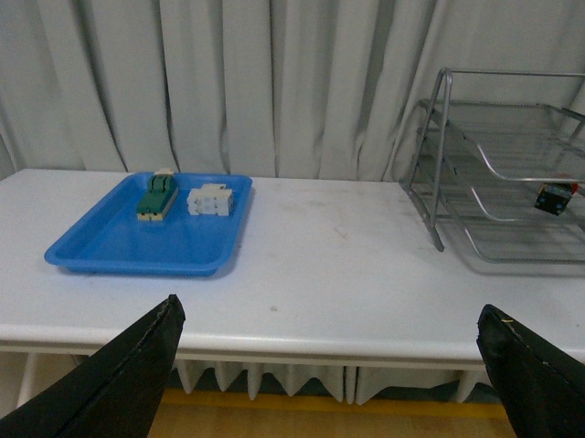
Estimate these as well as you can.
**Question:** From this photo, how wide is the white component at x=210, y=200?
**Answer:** Side to side, the width of the white component at x=210, y=200 is about 80 mm.

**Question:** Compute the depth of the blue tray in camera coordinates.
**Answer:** From the lens, the blue tray is about 595 mm away.

